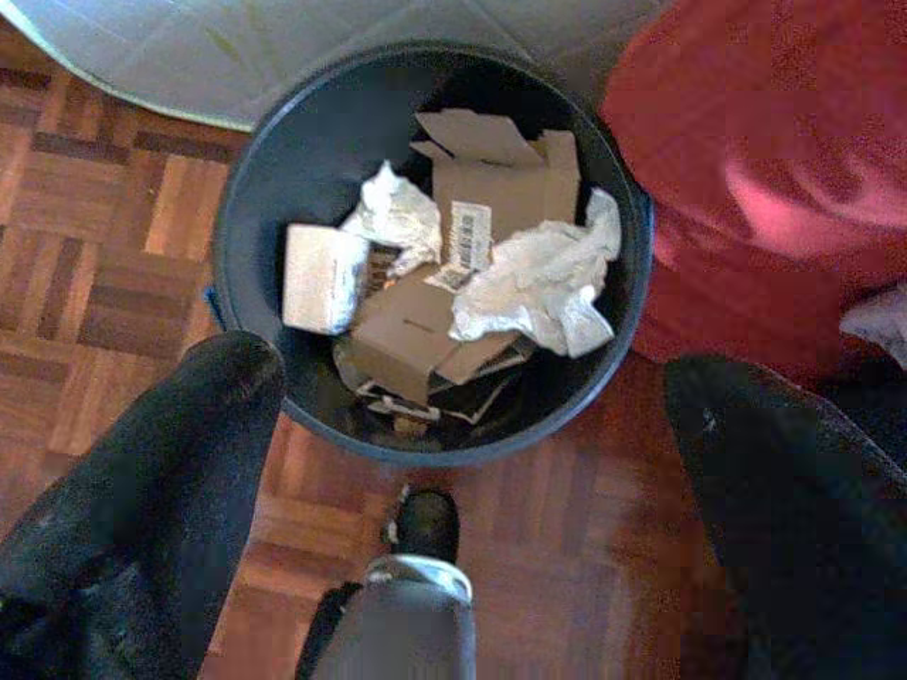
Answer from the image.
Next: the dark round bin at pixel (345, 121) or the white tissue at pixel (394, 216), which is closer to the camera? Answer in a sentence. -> Looking at the dark round bin at pixel (345, 121) and the white tissue at pixel (394, 216), what sits nearer the lens is the dark round bin.
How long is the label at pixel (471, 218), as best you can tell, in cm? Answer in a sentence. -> A ruler laid along the label at pixel (471, 218) would read about 5.7 centimetres.
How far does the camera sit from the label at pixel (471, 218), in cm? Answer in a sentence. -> Relative to the camera, the label at pixel (471, 218) sits at a depth of 49.9 centimetres.
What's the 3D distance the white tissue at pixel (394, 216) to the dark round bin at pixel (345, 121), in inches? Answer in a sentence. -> Between the white tissue at pixel (394, 216) and the dark round bin at pixel (345, 121), the distance is 4.3 inches.
